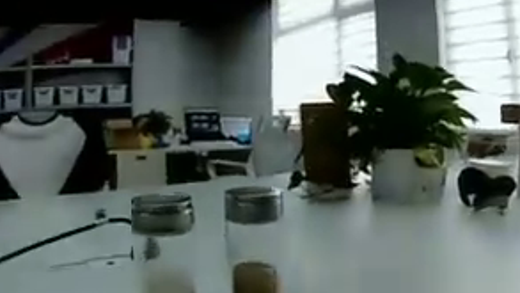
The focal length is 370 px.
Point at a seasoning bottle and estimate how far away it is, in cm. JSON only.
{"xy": [160, 217], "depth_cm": 28.7}
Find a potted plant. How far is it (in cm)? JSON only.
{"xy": [405, 112], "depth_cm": 84.2}
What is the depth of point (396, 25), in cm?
264.8
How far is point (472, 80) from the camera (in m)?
2.187
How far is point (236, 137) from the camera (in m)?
3.633
